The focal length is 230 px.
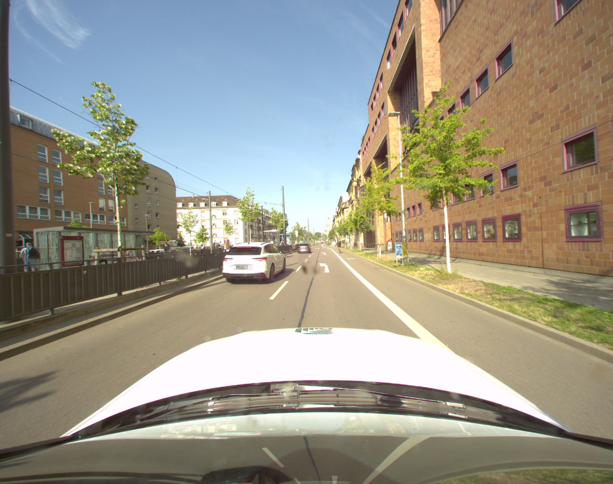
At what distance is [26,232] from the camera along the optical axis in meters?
29.3

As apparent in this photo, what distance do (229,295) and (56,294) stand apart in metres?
3.51

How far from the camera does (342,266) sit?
573 inches

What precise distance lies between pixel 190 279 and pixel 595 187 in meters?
12.6

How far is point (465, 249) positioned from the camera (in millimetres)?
11873

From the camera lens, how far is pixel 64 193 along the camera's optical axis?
3307cm

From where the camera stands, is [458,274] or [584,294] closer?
[584,294]

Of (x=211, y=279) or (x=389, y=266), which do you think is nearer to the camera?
(x=211, y=279)

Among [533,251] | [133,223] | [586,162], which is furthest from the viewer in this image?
[133,223]

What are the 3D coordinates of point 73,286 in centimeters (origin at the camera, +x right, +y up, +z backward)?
(-487, -93, -471)

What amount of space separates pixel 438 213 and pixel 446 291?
30.8ft

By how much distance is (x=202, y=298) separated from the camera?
659cm

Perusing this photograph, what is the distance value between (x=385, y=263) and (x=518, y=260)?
21.8 feet

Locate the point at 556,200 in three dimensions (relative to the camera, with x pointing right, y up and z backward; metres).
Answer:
(7.57, 1.23, -7.07)

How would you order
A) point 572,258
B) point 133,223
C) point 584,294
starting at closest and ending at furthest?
1. point 584,294
2. point 572,258
3. point 133,223

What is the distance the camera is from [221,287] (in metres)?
7.98

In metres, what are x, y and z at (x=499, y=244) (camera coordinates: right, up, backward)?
(7.79, -0.17, -9.46)

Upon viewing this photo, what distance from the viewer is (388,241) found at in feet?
88.9

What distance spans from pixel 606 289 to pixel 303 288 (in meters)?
7.55

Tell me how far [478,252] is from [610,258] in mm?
5079

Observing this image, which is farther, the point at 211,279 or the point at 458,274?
the point at 211,279

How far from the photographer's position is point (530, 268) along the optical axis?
8.09 m

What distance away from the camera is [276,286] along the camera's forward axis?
27.1ft
